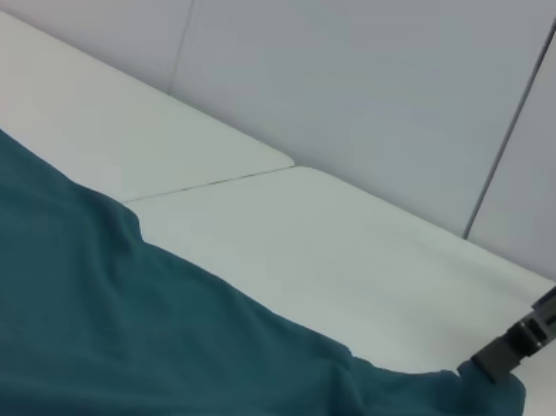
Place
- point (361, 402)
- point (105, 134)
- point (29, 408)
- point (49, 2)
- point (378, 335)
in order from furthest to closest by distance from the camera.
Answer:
point (49, 2) > point (105, 134) > point (378, 335) > point (361, 402) > point (29, 408)

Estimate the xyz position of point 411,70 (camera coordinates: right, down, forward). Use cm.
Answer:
(13.2, -13.6, 86.2)

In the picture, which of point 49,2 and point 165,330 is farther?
point 49,2

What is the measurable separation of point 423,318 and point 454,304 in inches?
2.25

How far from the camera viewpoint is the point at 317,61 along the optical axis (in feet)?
2.98

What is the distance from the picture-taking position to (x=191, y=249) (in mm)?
623

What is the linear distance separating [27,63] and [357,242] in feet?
1.39

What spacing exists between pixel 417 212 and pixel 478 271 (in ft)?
0.39

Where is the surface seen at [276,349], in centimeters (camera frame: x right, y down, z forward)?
(-0.1, 8.4, 50.7)

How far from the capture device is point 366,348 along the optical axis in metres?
0.57

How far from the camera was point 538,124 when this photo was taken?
81.2 cm

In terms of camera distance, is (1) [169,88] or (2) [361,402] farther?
(1) [169,88]

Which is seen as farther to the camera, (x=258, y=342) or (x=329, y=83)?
(x=329, y=83)

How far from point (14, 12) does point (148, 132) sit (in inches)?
14.79

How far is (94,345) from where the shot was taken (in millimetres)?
458

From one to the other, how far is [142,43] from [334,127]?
10.45 inches

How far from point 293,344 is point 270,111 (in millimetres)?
468

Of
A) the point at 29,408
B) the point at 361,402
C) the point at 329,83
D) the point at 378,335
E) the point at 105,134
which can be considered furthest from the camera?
the point at 329,83

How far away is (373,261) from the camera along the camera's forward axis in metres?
0.72

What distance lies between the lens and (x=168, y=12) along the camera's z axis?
992mm

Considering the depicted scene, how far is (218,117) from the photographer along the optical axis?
0.98 m

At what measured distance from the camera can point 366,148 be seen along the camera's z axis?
89.8 cm

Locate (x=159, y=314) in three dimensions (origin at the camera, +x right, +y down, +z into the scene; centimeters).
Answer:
(-7.0, 6.3, 51.0)
